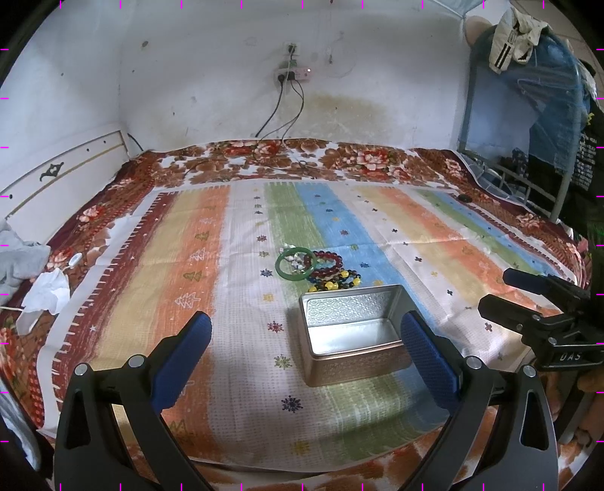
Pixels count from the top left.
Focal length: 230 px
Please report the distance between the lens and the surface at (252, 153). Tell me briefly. The depth is 1045 mm.
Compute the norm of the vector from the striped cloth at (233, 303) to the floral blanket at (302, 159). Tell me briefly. Roughly 868 mm in a straight line.
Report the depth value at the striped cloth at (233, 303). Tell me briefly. The depth is 334 mm.
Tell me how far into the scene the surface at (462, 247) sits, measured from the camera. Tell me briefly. About 531 mm from the camera.
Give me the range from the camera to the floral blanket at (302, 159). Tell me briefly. It's about 1033 mm away.
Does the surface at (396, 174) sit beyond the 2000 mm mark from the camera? no
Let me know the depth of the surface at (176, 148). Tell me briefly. It's roughly 1046 mm from the lens.
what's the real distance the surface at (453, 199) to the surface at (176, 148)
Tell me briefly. It comes to 1437 mm.
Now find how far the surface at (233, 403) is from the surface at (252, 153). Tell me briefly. The distance is about 1073 mm.
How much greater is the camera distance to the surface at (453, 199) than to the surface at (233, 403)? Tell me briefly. 689 mm.
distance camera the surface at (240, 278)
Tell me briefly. The surface at (240, 278) sits about 383 mm away.
